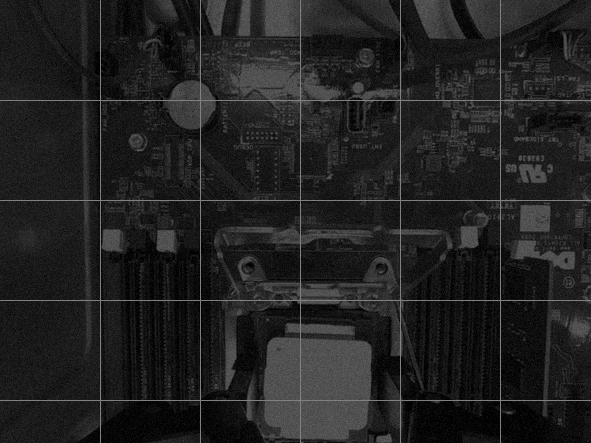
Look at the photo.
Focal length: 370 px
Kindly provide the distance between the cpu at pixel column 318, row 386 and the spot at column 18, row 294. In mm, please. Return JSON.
{"result_mm": 109}
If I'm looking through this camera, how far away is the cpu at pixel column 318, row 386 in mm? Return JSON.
{"result_mm": 145}
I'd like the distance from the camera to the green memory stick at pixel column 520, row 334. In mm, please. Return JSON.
{"result_mm": 139}
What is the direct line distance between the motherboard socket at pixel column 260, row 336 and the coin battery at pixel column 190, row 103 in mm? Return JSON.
{"result_mm": 100}
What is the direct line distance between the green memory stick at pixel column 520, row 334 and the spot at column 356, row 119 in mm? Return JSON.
{"result_mm": 104}
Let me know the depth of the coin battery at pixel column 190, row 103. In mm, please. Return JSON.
{"result_mm": 150}
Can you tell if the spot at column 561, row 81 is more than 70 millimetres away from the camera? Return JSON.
{"result": true}
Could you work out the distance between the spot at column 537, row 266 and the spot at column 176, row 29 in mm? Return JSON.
{"result_mm": 181}
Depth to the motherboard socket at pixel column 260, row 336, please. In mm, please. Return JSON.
{"result_mm": 154}
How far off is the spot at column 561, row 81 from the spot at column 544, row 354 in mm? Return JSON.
{"result_mm": 114}
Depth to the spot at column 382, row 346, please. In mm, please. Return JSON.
{"result_mm": 160}
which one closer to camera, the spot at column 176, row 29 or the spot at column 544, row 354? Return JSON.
{"result": "spot at column 544, row 354"}
